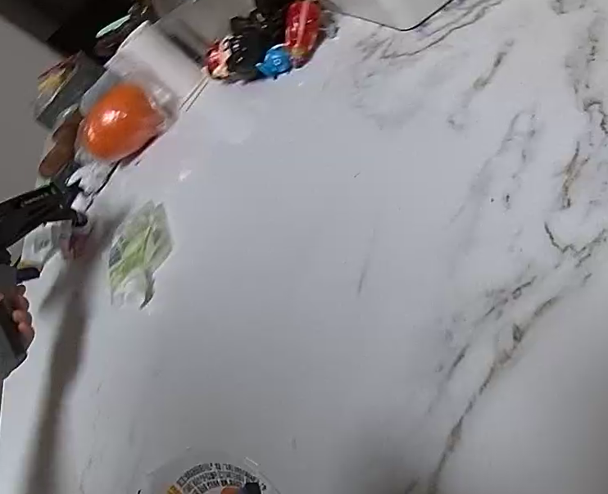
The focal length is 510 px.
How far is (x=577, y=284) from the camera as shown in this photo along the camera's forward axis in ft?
0.627

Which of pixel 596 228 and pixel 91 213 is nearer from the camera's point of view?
pixel 596 228

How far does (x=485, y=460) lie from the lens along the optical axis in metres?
0.171

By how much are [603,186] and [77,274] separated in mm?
503

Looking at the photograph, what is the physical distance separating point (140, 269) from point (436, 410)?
296mm

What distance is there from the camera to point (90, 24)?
289.2 centimetres

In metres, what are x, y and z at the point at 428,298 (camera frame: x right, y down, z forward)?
(0.059, 0.022, 0.232)

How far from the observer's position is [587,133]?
0.753 feet

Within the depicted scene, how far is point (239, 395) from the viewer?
0.266 m

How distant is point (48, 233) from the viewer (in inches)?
24.95

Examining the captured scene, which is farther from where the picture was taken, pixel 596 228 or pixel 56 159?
pixel 56 159

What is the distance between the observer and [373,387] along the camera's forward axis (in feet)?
0.725

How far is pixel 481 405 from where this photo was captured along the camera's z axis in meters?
0.186

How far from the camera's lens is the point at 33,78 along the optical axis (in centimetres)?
265.7

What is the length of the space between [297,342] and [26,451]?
0.305 m

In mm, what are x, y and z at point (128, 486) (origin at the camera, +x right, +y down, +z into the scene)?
(-108, 148, 275)

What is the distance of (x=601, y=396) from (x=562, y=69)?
0.647ft

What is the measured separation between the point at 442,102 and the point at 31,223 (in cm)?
37.3

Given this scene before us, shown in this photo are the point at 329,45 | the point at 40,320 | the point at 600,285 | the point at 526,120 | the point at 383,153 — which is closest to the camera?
the point at 600,285

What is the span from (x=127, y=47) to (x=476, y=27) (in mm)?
413

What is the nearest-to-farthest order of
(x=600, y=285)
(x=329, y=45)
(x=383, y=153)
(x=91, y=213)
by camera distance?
(x=600, y=285), (x=383, y=153), (x=329, y=45), (x=91, y=213)

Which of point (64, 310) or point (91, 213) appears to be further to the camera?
point (91, 213)

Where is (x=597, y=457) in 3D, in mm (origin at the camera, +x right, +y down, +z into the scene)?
(109, 64, 147)
